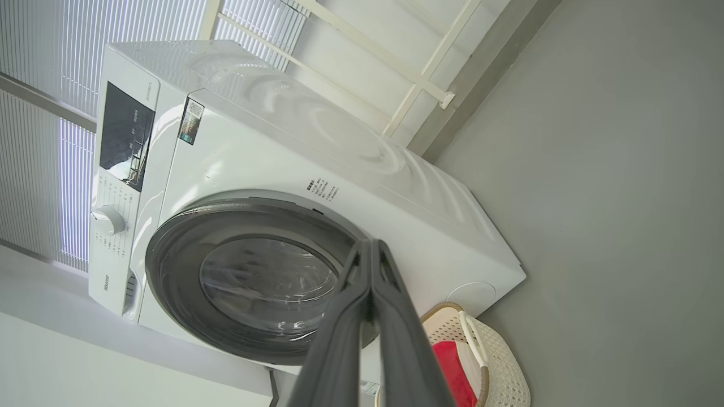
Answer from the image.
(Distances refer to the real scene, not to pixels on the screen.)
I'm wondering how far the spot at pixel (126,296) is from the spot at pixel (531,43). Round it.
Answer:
142 cm.
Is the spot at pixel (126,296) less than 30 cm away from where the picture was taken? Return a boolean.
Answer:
False
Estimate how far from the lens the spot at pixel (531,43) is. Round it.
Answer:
97 cm.
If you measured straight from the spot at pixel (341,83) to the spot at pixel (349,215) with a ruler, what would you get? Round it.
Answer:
87 cm.
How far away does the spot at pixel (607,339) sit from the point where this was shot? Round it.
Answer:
38 cm.
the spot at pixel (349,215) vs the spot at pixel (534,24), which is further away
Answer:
The spot at pixel (534,24).
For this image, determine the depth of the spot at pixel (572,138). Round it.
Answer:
61 cm.
